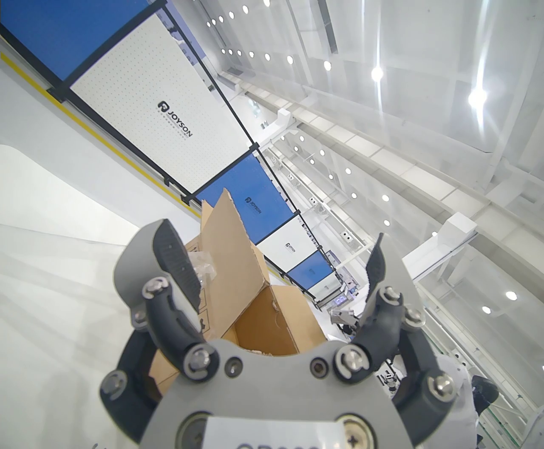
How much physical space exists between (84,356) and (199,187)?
8.243 feet

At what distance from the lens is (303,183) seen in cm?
821.6

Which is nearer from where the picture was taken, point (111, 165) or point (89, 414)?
point (89, 414)

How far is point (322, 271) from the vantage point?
16.478 feet

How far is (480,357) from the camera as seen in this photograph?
584.0cm

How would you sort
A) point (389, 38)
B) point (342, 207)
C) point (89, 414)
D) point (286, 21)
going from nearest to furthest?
point (89, 414), point (389, 38), point (286, 21), point (342, 207)

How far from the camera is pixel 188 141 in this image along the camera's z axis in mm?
2177

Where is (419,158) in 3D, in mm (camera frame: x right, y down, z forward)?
(4218, -1974, 5869)

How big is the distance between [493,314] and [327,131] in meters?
8.177

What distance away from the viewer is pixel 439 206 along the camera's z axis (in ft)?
18.920

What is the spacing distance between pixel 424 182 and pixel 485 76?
2.765 meters

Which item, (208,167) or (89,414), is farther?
(208,167)

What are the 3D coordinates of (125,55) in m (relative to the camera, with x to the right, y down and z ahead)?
(-1.252, -1.396, 1.551)

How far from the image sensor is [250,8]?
21.895 feet

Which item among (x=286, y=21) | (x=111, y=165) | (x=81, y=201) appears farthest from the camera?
(x=286, y=21)

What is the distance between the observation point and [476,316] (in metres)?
6.383

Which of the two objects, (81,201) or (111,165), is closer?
(81,201)

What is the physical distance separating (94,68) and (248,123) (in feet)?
24.728

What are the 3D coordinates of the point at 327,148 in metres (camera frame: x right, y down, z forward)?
(2.005, -3.058, 8.057)

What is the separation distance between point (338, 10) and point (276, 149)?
4952 mm

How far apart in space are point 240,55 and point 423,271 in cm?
1088.7

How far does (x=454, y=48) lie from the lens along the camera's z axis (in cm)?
354.5

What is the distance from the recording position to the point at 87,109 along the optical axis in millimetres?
1652
